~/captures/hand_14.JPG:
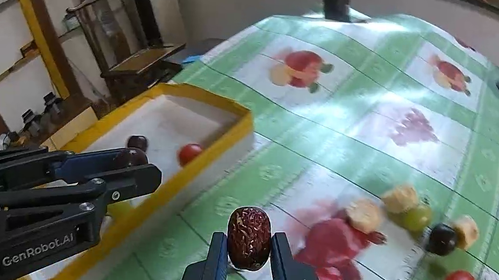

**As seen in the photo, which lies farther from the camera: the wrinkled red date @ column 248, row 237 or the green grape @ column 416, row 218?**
the green grape

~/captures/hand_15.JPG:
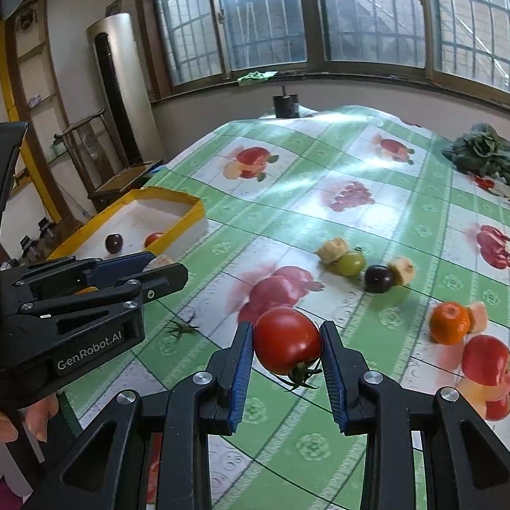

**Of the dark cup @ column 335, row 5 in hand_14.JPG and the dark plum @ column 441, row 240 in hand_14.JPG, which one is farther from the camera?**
the dark cup

